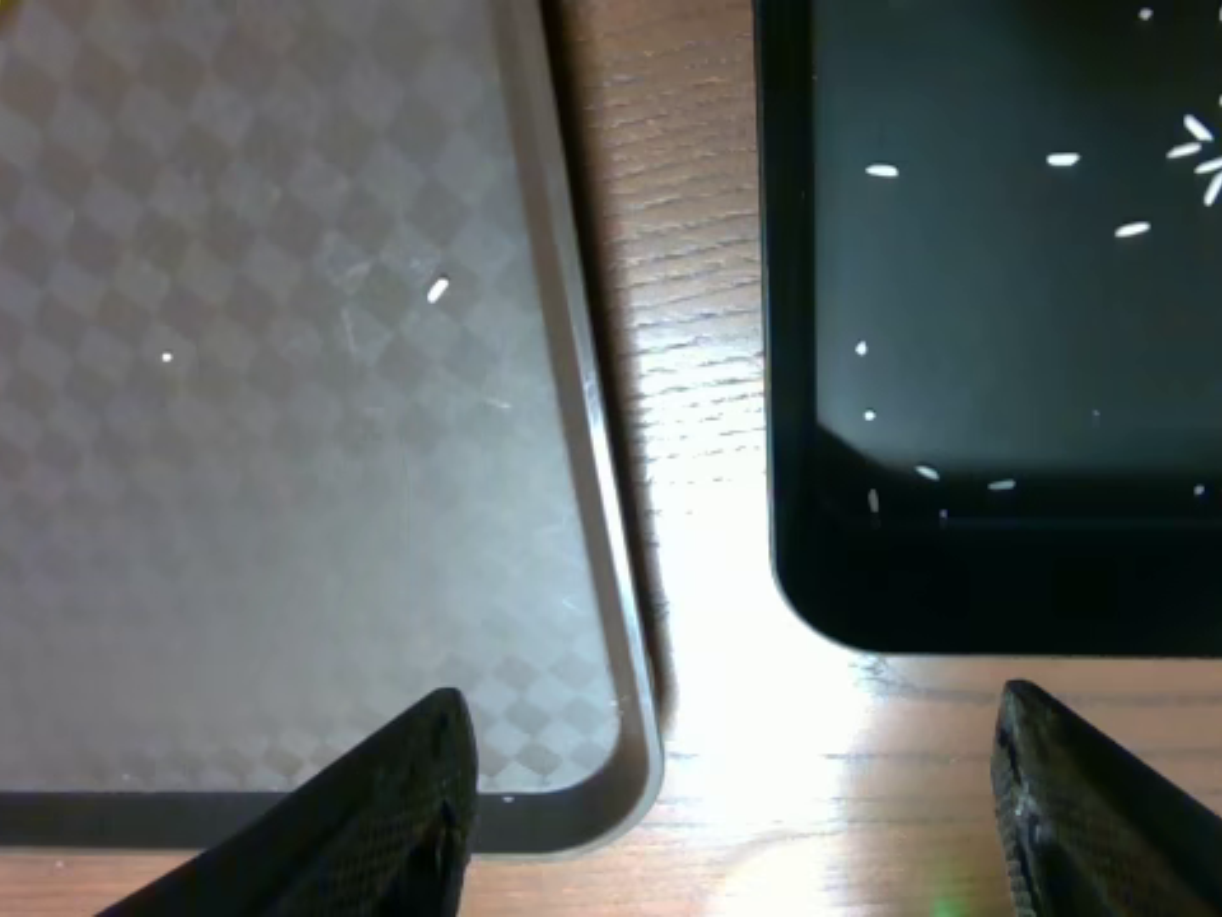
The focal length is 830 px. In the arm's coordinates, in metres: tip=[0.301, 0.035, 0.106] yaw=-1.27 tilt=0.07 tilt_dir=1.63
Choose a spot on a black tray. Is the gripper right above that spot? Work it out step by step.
Black tray: at (1050, 332)
Going straight down, the gripper lands at: (755, 401)
Gap right in the picture ≈ 0.067 m
Gap up in the picture ≈ 0.020 m
Picture right, in the arm's axes = (cos(yaw), sin(yaw)) = (cos(-1.27), sin(-1.27)) = (0.296, -0.955)
Picture up, in the arm's axes = (-sin(yaw), cos(yaw)) = (0.955, 0.296)
Move = gap right × picture right + gap up × picture up = 0.067 × (0.296, -0.955) + 0.020 × (0.955, 0.296) = (0.039, -0.058) m
Goal = tip + move = (0.301, 0.035) + (0.039, -0.058) = (0.340, -0.023) m
Length of the move = √(0.039² + (-0.058)²) = 0.070 m
Lined up (within 0.02 m)? 0.070 ≥ 0.02, so no
